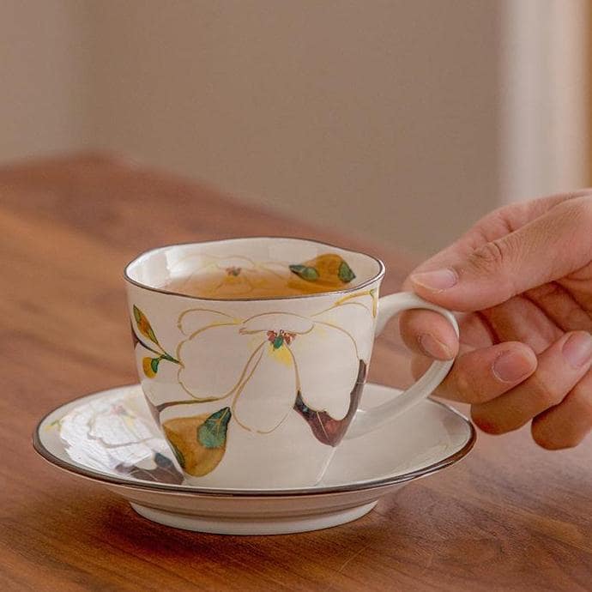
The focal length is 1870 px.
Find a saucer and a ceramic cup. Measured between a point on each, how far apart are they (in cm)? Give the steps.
Saucer: pixel (166, 500), depth: about 60.6 cm
Ceramic cup: pixel (263, 359), depth: about 60.7 cm
Offset in the image plane: about 5.5 cm
Depth offset = 60.7 - 60.6 = 0.1 cm
Distance = sqrt(offset in the image plane^2 + depth offset^2) = sqrt(5.5^2 + 0.1^2) = 5.5 cm
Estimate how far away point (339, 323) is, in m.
0.62
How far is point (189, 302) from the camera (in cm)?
60.6
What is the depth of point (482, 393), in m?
0.70
